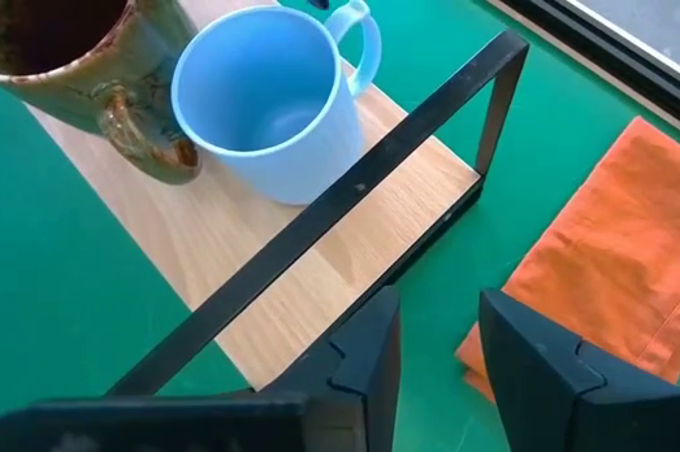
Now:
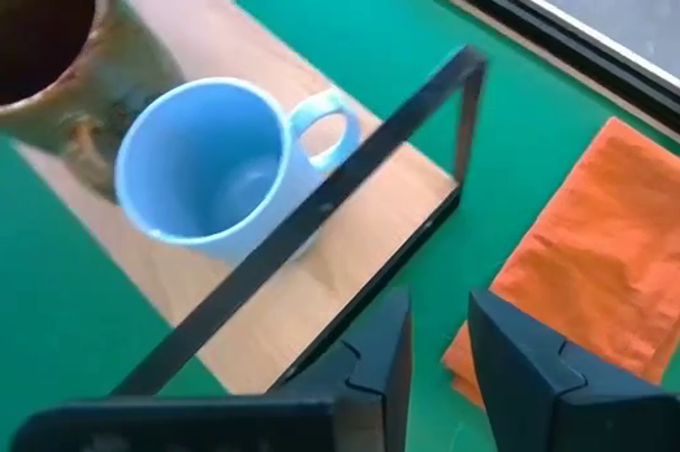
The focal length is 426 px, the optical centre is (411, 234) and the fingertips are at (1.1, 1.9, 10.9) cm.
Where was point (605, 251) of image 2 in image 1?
[624, 251]
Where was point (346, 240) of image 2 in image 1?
[366, 229]
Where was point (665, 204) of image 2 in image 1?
out of view
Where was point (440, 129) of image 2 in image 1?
[466, 122]
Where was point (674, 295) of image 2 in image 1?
out of view
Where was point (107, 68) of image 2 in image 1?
[142, 37]
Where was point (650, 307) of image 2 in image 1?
[668, 309]
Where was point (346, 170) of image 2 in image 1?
[383, 149]
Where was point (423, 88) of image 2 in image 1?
[463, 71]
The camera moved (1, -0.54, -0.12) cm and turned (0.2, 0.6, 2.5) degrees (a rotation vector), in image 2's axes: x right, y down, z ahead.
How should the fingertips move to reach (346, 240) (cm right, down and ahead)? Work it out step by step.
Same point in image 1: (366, 229)
Lens distortion: small
With the camera's turn undone = (366, 229) rotated by (-0.2, -0.6, -2.5) degrees = (361, 233)
Disparity in x = 361 - 346 = 15 px
Pixels from centre = 361 - 411 = -50 px
Depth = (focal length * move right - pixels from centre * move ahead) / disparity = (426 * 1 - (-50) * (-0.12)) / 15 = (426 - 6) / 15 = 420 / 15 = 28.0 cm
Right of the camera = (x - centre x) * depth / focal length = (346 - 411) * 28.0 / 426 = -4.3 cm
Down from the camera = (y - centre y) * depth / focal length = (240 - 234) * 28.0 / 426 = 0.4 cm
Offset = (right, down, depth) - fingertips = (-4.3, 0.4, 28.0) - (1.1, 1.9, 10.9) = (-5.4, -1.5, 17.1) cm
Is that point where the fingertips would close? no
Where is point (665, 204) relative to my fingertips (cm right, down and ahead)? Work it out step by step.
Same point in image 1: out of view, so can't triangulate
Estimated depth ≈ 30.5 cm
Right of the camera = (x - centre x) * depth / focal length = (665 - 411) * 30.5 / 426 = 18.2 cm
Down from the camera = (y - centre y) * depth / focal length = (204 - 234) * 30.5 / 426 = -2.1 cm
Offset = (right, down, depth) - fingertips = (18.2, -2.1, 30.5) - (1.1, 1.9, 10.9) = (17.1, -4.0, 19.6) cm
Is that point where the fingertips would close? no
